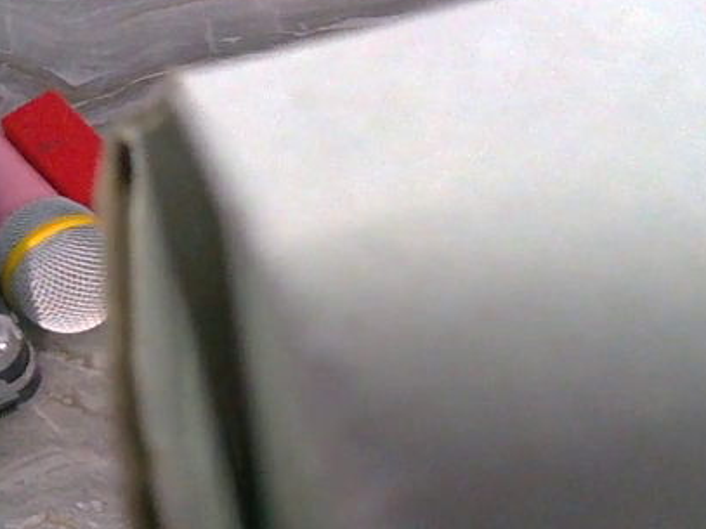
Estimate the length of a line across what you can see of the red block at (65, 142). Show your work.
Physical size ~ 3.3 cm
Edge pixels: (37, 171), (86, 122)
Size in the image = sqrt((86 - 37)**2 + (171 - 122)**2) = 69 px
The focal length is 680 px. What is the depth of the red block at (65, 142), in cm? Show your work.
Distance = focal length * physical size / size in the image = 680 * 3.3 / 69 = 32.5 cm
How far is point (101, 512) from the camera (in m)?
0.275
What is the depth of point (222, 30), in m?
0.377
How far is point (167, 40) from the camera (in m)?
0.370
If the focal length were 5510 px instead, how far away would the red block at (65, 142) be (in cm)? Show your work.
Distance = focal length * physical size / size in the image = 5510 * 3.3 / 69 = 263.5 cm
